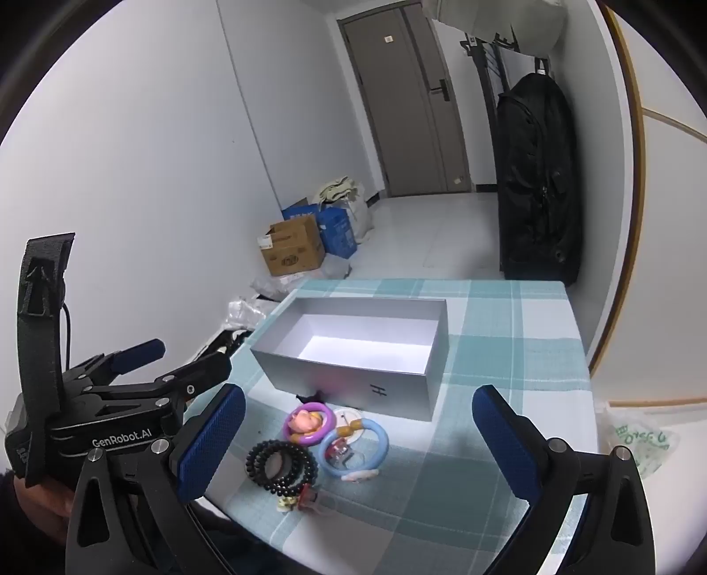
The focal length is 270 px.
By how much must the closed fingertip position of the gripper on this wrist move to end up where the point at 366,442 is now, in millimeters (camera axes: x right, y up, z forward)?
(5, -81, 88)

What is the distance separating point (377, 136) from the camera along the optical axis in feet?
7.322

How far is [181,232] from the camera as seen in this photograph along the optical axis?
92.2 cm

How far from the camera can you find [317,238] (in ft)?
4.254

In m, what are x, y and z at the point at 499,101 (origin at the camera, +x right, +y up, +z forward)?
(0.279, 0.408, 0.372)

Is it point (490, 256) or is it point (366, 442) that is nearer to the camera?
point (366, 442)

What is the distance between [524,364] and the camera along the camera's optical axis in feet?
0.764

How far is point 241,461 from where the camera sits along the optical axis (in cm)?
22.0

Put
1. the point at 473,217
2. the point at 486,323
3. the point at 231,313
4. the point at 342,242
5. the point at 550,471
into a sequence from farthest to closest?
1. the point at 473,217
2. the point at 342,242
3. the point at 231,313
4. the point at 486,323
5. the point at 550,471

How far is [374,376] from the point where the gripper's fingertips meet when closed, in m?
0.080

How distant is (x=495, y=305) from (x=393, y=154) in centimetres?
246.3

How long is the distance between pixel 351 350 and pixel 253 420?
139mm

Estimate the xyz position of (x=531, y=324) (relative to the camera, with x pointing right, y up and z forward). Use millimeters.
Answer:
(200, -21, 271)

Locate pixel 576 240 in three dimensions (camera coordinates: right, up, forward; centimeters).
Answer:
(39.6, 12.1, 36.8)

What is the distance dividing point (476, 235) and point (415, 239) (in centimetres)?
37.5

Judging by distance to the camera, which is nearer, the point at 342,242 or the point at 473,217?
the point at 342,242

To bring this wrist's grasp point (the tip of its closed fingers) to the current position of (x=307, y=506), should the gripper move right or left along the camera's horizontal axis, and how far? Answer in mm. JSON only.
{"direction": "left", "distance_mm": 42}

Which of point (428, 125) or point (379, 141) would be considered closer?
point (428, 125)

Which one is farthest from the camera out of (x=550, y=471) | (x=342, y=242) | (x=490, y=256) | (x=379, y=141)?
(x=379, y=141)

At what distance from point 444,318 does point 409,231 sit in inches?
62.32

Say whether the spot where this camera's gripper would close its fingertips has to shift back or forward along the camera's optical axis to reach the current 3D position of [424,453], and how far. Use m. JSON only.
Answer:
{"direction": "forward", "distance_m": 0.065}

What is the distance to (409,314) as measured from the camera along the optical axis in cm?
28.1

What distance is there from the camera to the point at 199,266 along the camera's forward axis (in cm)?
102.5

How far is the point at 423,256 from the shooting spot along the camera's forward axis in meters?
1.397

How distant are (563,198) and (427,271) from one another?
92.6 centimetres

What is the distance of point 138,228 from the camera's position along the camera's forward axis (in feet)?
2.445

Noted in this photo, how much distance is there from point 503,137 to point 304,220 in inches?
41.02
